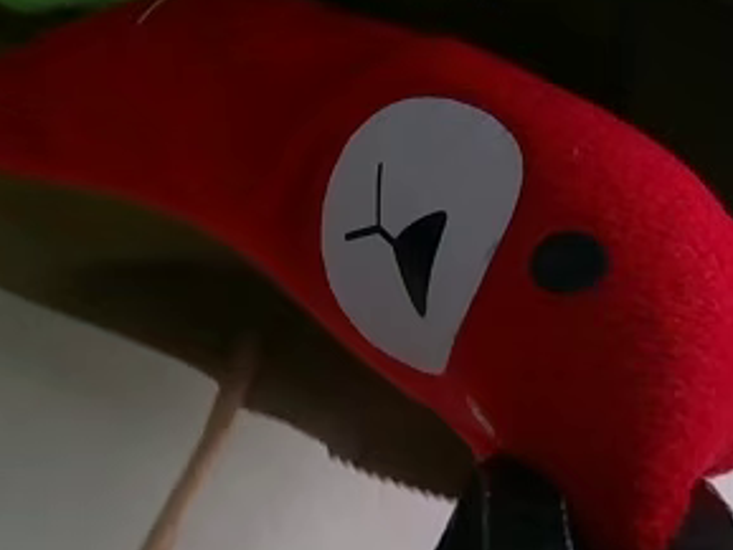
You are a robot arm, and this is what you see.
Depth of the spot at pixel (521, 110) from the viewer? (Unit: cm) Leave out the unit.
=> 9.8
What's the range from the camera to the red chili toy at (465, 244)? (Unit: cm) Leave out the unit.
=> 9.4
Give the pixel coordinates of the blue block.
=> no blue block in this image
What is the distance between the camera and the spot at pixel (719, 454)? (Unit: cm) Leave out the unit.
=> 7.8
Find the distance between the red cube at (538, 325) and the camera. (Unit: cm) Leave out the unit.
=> no red cube in view
